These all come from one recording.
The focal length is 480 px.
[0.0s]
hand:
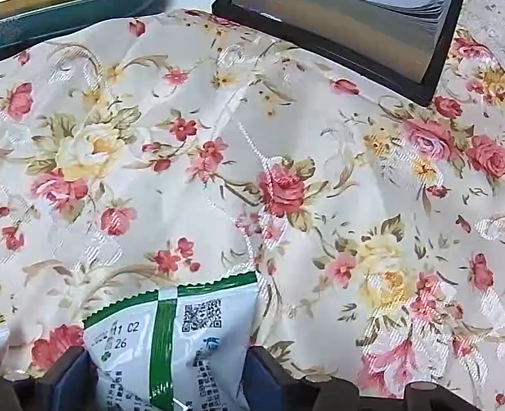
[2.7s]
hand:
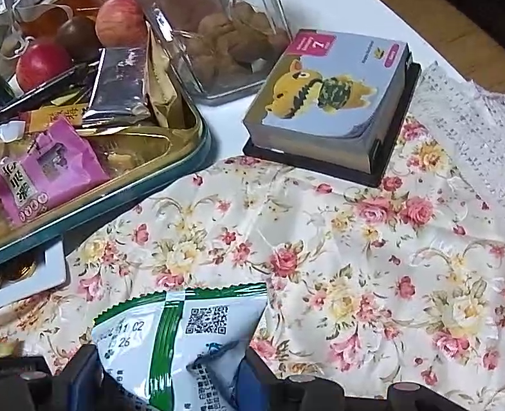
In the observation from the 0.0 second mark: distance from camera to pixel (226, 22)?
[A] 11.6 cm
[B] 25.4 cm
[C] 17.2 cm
[B]
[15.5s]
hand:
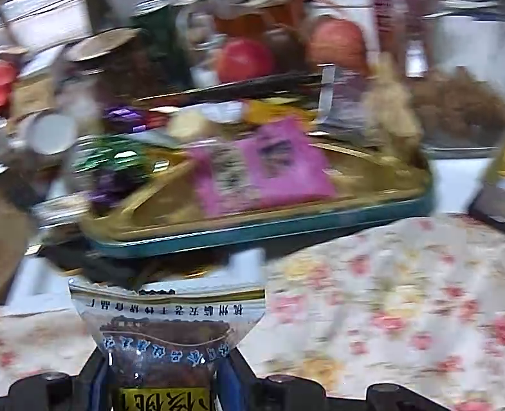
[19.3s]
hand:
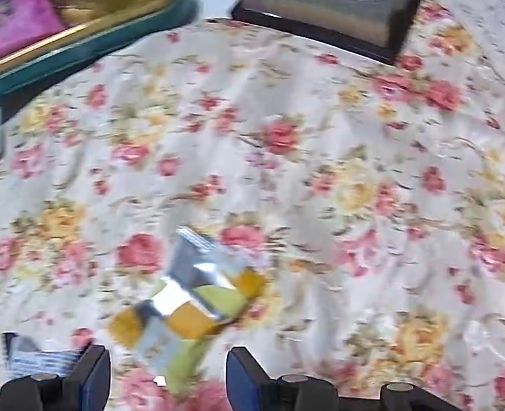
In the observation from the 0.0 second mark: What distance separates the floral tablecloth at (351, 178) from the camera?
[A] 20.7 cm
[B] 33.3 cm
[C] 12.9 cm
[A]
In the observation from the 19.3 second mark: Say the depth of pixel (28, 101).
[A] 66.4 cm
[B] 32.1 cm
[B]
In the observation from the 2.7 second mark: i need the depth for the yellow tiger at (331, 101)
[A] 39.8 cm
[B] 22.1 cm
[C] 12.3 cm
[A]
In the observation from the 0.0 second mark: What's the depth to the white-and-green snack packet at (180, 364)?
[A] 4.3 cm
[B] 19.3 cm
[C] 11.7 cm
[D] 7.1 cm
[C]
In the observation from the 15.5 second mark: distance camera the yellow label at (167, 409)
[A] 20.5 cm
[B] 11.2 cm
[B]
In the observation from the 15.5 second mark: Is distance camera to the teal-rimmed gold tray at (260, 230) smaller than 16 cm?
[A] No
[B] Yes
[A]
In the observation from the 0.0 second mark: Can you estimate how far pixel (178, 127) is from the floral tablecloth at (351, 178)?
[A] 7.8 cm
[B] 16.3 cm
[A]
